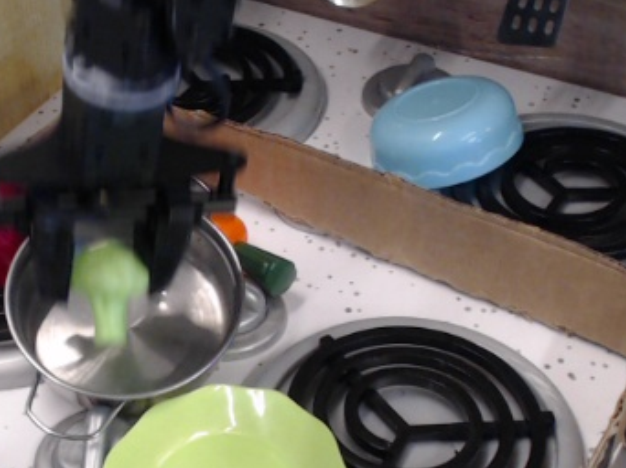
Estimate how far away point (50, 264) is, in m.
0.430
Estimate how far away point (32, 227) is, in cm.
41.5
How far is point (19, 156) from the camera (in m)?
0.411
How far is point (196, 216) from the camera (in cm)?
44.0
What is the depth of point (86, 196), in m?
0.429
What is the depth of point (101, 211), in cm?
42.6
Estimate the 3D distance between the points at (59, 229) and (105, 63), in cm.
7.3
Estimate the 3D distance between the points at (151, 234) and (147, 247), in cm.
0.6
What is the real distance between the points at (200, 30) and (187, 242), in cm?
9.8
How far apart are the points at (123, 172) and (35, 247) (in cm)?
4.7
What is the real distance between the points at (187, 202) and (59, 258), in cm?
5.4
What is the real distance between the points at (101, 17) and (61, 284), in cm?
12.1
